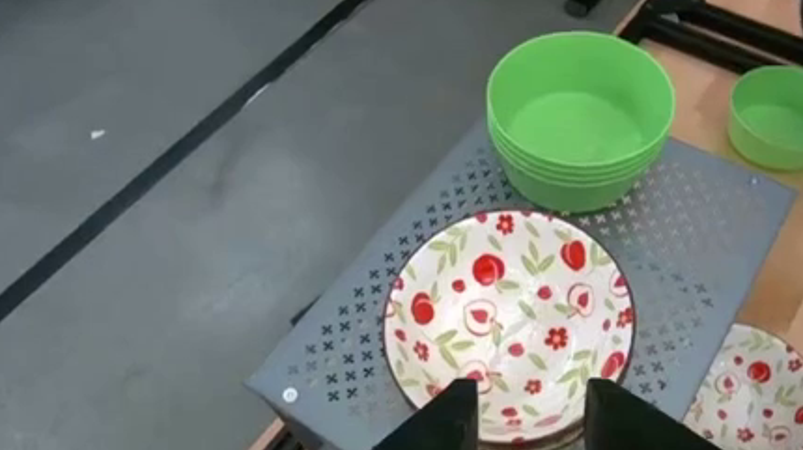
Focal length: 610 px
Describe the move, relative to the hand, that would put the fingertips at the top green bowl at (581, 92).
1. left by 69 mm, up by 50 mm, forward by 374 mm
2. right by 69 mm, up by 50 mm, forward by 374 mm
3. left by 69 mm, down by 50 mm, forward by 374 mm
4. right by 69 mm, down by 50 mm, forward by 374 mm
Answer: 2
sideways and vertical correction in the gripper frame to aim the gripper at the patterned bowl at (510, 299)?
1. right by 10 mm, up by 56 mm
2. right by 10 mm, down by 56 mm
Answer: 2
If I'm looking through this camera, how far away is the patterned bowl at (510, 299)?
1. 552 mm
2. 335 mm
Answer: 2
